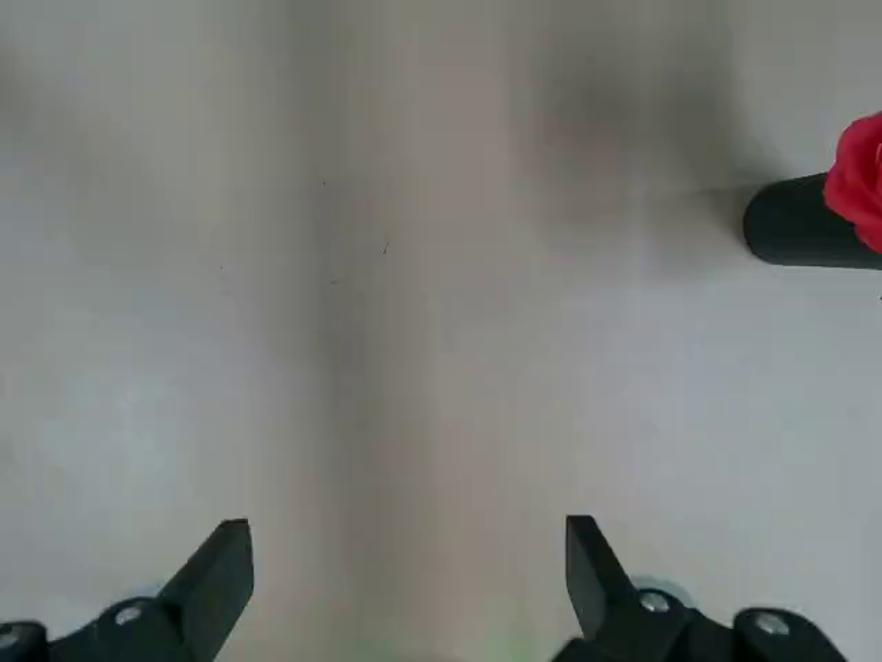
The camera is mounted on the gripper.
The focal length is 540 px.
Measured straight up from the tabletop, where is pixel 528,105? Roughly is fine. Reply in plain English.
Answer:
It's 0 mm up.
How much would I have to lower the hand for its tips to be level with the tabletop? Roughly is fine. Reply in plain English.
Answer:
I'd estimate 473 mm.
